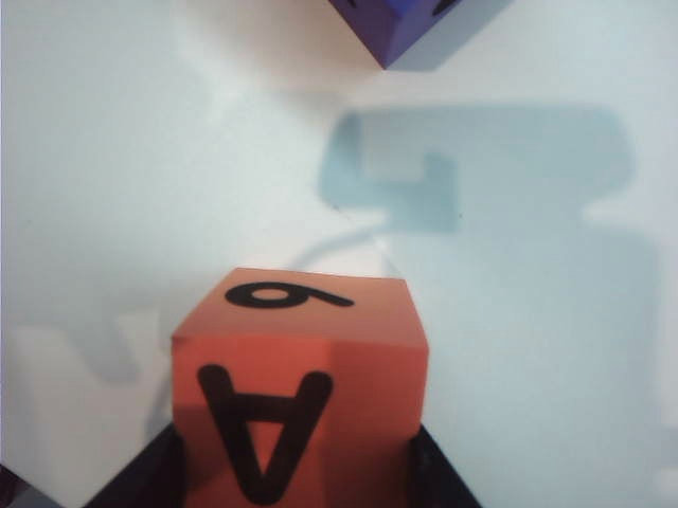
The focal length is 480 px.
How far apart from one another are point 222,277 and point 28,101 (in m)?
0.072

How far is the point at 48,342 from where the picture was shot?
5.82 inches

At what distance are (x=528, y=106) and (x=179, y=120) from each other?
0.311ft

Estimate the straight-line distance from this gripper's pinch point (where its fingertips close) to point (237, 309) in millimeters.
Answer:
31

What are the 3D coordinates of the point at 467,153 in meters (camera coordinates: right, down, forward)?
(0.034, -0.027, 0.133)

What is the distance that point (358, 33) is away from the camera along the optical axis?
123mm

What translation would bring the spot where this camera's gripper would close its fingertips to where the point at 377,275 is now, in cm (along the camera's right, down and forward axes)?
(1.8, -3.0, 4.6)

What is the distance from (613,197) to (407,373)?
0.085 metres

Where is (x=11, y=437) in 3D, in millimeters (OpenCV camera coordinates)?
(-108, 60, 155)

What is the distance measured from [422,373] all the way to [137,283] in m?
0.093

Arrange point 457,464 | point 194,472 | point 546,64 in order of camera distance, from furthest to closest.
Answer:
point 457,464 > point 546,64 > point 194,472

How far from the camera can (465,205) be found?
0.447 feet

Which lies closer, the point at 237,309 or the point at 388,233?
the point at 237,309

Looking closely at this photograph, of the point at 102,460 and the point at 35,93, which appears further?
the point at 102,460

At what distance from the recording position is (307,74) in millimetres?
130

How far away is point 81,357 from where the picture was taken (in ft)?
0.488

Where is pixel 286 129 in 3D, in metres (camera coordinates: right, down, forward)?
(-0.016, -0.034, 0.133)

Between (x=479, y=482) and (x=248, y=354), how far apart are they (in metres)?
0.103

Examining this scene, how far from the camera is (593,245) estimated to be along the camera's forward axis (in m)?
0.138

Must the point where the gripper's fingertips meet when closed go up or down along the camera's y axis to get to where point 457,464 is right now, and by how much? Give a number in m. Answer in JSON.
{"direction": "down", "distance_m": 0.030}

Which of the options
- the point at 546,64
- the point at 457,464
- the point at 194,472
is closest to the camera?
the point at 194,472

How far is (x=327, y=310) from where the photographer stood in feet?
0.359

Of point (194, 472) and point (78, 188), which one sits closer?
point (194, 472)

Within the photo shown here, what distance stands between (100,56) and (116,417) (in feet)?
0.353

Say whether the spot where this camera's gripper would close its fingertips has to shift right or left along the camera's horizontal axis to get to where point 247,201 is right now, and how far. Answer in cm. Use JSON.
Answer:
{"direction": "left", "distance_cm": 1.9}

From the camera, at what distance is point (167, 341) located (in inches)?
5.79

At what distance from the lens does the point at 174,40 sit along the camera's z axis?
0.129 meters
